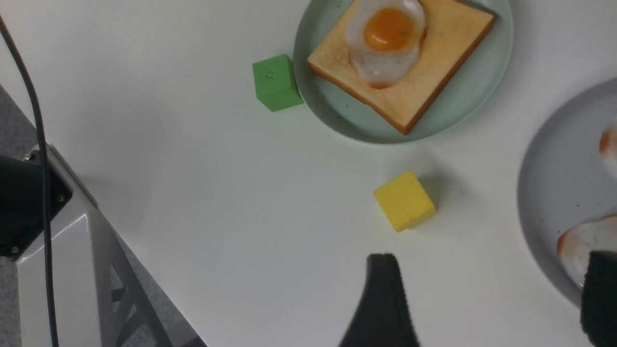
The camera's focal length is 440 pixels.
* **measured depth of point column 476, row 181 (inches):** 13.9
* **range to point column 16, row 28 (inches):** 22.2
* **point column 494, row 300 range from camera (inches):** 13.0
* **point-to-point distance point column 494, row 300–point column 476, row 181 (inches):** 3.6
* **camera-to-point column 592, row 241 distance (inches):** 12.2
